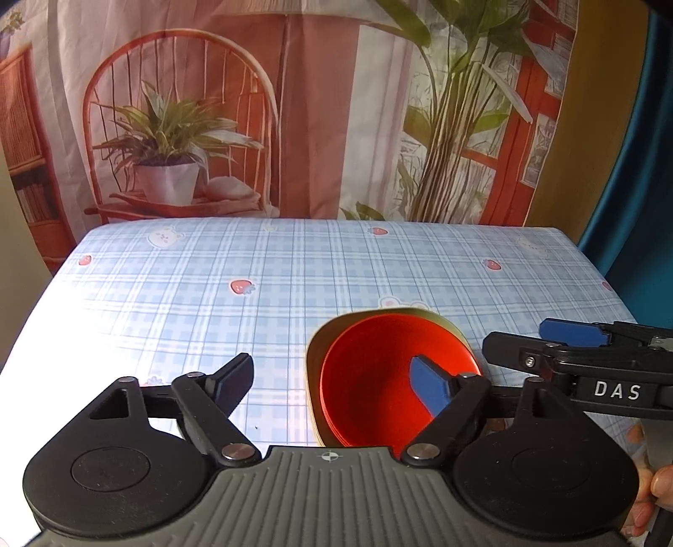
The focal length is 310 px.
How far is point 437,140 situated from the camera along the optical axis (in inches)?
19.01

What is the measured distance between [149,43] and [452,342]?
595 millimetres

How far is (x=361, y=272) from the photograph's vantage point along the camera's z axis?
1.303 ft

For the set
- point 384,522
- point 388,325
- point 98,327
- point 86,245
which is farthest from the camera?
point 86,245

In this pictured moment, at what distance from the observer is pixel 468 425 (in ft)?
0.23

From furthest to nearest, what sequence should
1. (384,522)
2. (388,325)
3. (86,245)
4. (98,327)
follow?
(86,245)
(98,327)
(388,325)
(384,522)

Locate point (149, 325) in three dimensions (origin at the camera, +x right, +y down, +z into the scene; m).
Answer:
(-0.201, 0.046, 0.307)

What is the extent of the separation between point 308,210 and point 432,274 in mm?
287

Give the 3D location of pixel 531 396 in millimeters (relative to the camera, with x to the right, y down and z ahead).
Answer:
(61, 34, 76)

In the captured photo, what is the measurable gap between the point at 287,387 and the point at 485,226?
0.47m

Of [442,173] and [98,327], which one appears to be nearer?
[98,327]

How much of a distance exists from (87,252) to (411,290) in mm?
488

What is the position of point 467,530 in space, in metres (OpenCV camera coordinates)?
(0.023, 0.040, 0.036)

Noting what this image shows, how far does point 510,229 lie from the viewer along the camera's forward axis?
533 millimetres

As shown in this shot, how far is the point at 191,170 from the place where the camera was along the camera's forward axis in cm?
50.8

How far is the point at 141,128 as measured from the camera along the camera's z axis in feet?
1.45

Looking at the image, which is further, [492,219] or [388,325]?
[492,219]

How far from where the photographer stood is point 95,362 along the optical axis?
0.26m

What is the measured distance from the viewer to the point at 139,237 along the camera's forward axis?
425 mm

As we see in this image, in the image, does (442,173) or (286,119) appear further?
(442,173)

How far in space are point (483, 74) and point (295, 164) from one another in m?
0.37

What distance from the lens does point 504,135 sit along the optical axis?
0.46 meters

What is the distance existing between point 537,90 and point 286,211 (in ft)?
1.76
